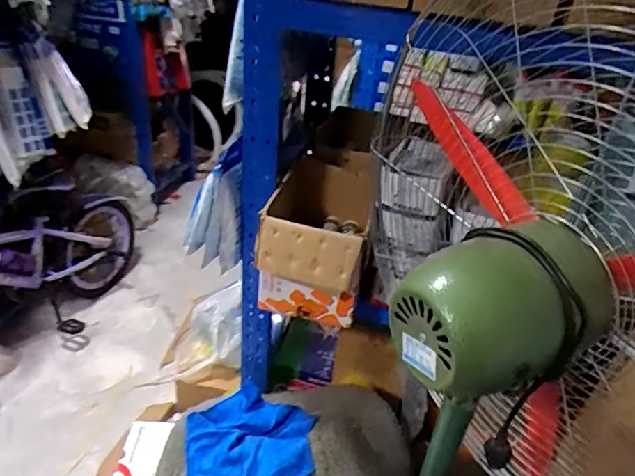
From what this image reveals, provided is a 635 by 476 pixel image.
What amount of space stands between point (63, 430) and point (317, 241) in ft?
3.962

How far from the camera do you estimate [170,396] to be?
1700mm

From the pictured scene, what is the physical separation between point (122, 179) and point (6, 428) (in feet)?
3.411

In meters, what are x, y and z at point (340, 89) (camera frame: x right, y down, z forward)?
(0.082, -0.522, 1.841)

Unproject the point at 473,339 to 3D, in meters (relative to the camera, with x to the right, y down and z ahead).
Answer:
(0.135, 0.088, 0.452)

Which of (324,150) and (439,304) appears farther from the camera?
(324,150)

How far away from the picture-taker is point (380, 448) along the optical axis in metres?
1.122

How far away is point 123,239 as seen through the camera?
2.430m

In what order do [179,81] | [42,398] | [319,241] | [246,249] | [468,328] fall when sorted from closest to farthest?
1. [468,328]
2. [319,241]
3. [246,249]
4. [42,398]
5. [179,81]

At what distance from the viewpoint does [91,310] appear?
2.036 m

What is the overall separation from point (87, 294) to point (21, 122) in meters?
0.787

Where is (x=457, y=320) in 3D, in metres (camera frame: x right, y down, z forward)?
(0.121, 0.071, 0.454)

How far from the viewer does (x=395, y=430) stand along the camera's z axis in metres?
1.128

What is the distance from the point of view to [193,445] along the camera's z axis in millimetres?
1101

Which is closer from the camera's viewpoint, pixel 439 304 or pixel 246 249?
pixel 439 304

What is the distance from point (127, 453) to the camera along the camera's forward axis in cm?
137.9

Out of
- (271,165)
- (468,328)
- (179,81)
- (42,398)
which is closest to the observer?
(468,328)

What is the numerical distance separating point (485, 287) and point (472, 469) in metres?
1.064

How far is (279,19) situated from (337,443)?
0.844 m

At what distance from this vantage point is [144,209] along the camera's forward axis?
2.344 m

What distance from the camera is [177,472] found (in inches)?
43.07

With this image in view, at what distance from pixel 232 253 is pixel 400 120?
671 mm

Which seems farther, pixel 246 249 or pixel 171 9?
pixel 171 9
